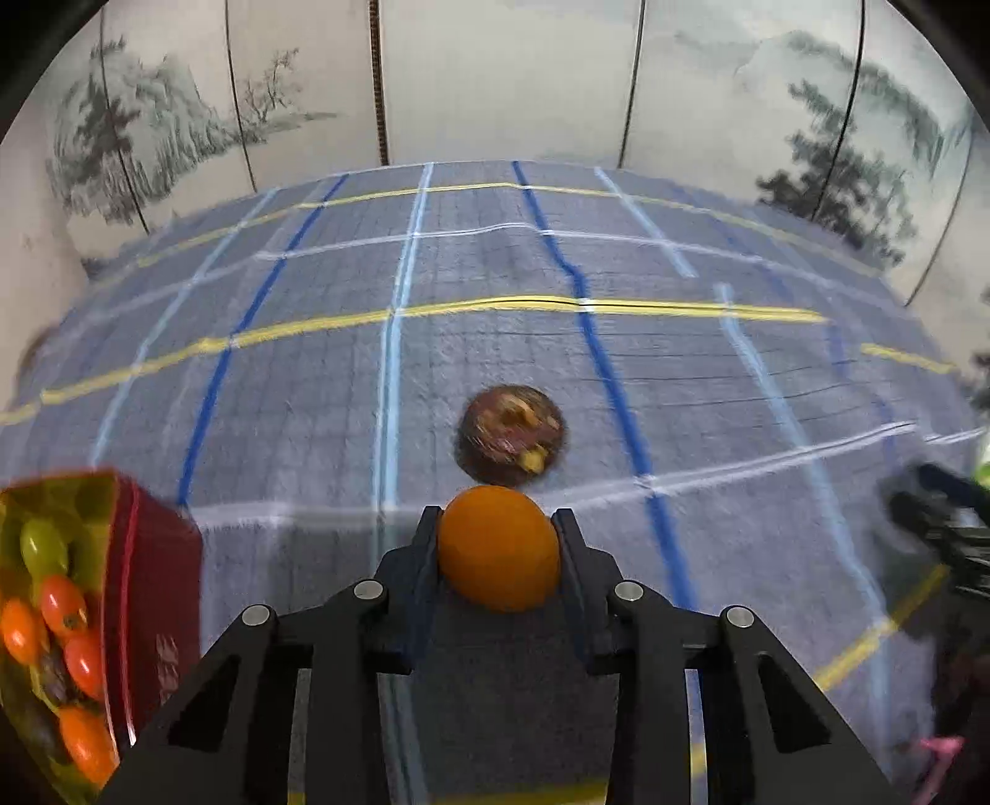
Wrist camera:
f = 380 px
the move from the orange fruit at pixel (496, 543) to the dark brown round fruit at pixel (510, 434) in camera left/right, up/down, forward/back? I need it in metres. Round it. Right 0.00 m, up 0.03 m, forward 0.03 m
Would a 0.02 m gap between the fingers be too small for the orange fruit at pixel (496, 543)? Return a boolean. True
